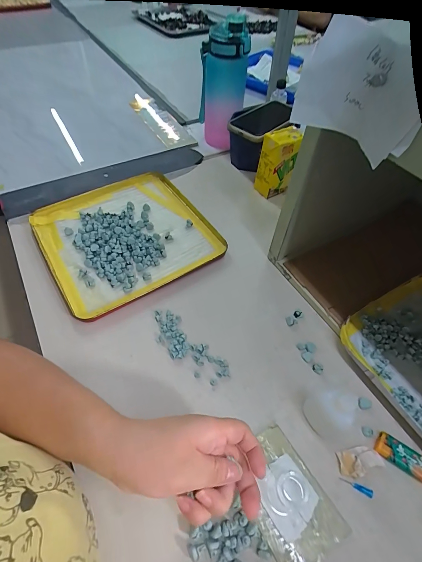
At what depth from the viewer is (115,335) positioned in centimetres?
37.1

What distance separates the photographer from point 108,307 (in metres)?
0.381

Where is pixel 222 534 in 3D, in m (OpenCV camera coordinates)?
(0.010, 0.220, 0.257)

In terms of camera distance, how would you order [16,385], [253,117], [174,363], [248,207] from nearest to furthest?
[16,385] → [174,363] → [248,207] → [253,117]

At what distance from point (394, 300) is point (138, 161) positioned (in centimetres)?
52.8

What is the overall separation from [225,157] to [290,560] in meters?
0.638

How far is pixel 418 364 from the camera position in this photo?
34.5cm

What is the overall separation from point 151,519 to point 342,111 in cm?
39.8

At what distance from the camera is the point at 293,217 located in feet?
1.233

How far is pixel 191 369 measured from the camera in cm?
34.9

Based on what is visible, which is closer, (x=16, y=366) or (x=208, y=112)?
(x=16, y=366)

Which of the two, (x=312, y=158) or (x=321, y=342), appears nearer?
(x=312, y=158)

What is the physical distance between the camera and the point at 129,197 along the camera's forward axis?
528mm

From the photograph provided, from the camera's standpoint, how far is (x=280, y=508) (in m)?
0.271

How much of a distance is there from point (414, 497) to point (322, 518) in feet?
0.312

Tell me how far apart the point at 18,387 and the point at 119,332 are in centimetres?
12.6

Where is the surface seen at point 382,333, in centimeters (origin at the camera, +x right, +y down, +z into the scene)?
(21.0, 6.5, 36.2)

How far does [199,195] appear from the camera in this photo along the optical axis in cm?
57.1

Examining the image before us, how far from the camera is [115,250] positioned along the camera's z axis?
0.435 m

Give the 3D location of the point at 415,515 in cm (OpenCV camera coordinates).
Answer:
(19.1, 21.9, 27.6)

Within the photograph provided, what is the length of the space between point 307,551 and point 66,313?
1.165 feet

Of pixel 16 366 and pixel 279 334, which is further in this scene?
pixel 279 334

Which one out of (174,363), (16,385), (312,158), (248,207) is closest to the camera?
(16,385)
